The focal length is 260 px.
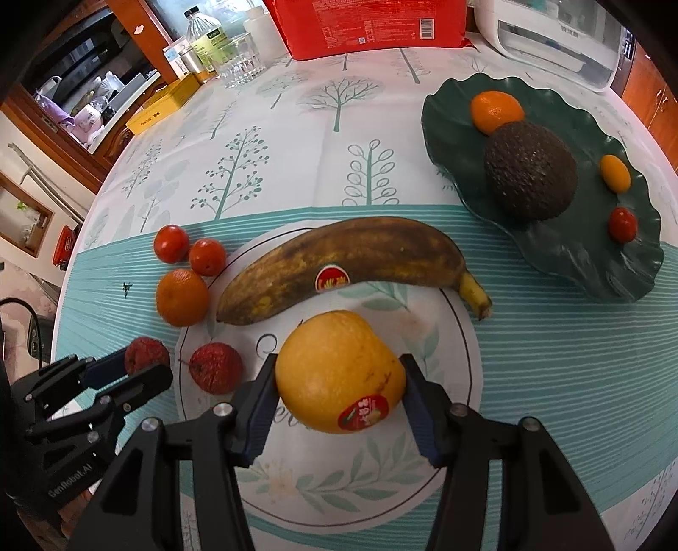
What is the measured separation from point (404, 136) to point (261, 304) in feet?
0.568

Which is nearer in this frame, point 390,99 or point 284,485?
point 284,485

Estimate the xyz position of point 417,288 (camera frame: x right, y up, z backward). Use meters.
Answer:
(0.044, 0.002, -0.143)

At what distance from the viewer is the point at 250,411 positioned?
76 mm

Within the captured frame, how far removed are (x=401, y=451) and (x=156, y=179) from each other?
39.5 centimetres

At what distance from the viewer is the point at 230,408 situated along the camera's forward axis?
75 mm

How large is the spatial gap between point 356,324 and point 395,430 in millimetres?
69

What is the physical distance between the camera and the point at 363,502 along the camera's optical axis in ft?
0.361

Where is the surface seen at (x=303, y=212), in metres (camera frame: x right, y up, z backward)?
(-0.026, 0.056, -0.177)

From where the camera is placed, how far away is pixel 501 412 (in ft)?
0.361

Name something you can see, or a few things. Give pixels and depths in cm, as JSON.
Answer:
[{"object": "banana", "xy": [339, 263], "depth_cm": 12.5}, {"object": "yellow citrus", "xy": [335, 369], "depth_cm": 8.7}]

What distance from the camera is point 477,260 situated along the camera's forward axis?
139 millimetres

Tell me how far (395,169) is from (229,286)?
14.1 cm

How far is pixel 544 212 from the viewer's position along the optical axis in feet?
0.343

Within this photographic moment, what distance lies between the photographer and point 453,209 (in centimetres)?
15.3

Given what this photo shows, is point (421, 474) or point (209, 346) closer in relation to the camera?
point (421, 474)

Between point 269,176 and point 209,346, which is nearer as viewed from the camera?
point 209,346

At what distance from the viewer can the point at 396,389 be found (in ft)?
0.306
